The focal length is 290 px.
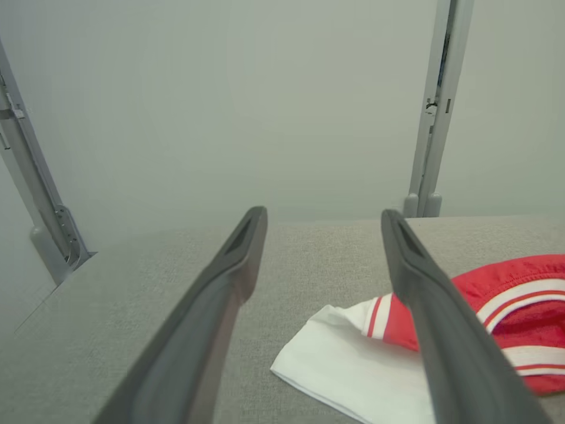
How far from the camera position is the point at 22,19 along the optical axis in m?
0.615

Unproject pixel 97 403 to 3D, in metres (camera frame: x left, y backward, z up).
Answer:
(0.141, -0.232, -0.147)

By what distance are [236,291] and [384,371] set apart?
0.654 feet

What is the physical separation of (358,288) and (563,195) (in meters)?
0.903

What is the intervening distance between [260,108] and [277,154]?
0.398ft

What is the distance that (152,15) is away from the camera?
1.996ft

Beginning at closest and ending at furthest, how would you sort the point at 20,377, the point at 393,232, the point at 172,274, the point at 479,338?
1. the point at 479,338
2. the point at 393,232
3. the point at 20,377
4. the point at 172,274

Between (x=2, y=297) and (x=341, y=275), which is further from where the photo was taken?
(x=2, y=297)

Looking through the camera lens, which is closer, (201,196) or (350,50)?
(350,50)

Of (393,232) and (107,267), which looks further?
(107,267)

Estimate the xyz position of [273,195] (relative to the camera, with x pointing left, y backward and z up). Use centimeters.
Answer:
(2.2, -80.2, 4.5)

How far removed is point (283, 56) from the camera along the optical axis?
2.079ft

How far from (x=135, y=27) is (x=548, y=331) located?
83.2cm

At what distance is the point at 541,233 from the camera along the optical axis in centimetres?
37.2

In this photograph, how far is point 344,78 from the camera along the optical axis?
0.649 meters

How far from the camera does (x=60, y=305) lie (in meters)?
0.343

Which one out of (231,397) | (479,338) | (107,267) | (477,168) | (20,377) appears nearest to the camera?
(479,338)

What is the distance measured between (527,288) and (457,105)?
23.76 inches

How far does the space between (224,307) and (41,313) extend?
0.376 meters

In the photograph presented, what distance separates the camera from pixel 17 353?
0.288 metres

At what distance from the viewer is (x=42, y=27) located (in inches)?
24.57

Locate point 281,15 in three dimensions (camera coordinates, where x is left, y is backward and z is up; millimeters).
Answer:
(4, -596, 419)

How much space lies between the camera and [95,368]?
10.24 inches
